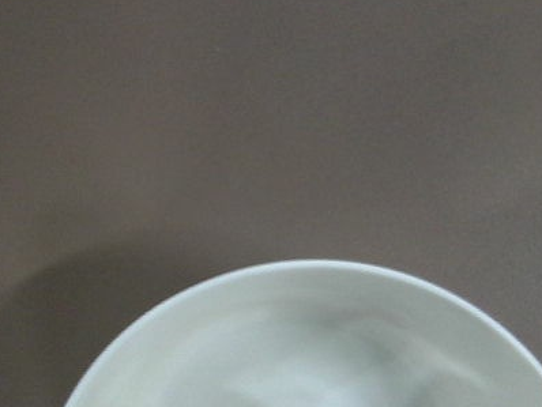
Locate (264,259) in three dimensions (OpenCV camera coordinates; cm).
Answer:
(-0.2, 1.6, 18.0)

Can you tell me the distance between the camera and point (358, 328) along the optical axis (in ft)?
0.565

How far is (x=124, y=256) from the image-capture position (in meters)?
0.177

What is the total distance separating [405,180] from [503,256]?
0.035 meters

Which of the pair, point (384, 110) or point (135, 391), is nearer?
point (135, 391)

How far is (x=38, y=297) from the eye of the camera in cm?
17.4

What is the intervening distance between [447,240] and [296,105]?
2.26 inches

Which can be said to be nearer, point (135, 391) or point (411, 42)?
point (135, 391)

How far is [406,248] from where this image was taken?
18.4 centimetres

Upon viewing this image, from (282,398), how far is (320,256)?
41mm

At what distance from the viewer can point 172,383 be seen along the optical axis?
0.168 metres

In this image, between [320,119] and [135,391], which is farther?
[320,119]

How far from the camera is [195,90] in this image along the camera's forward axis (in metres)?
0.183

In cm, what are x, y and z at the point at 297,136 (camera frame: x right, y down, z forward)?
(0.7, -1.9, 18.4)

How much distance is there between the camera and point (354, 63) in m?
0.188

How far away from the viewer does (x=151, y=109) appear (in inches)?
7.17

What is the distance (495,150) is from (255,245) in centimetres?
7.3

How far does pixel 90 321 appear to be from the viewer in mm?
175

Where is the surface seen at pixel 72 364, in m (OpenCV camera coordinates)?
(-0.056, 0.046, 0.173)

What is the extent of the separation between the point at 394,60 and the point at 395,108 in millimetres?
14

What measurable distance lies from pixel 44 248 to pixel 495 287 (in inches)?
5.06
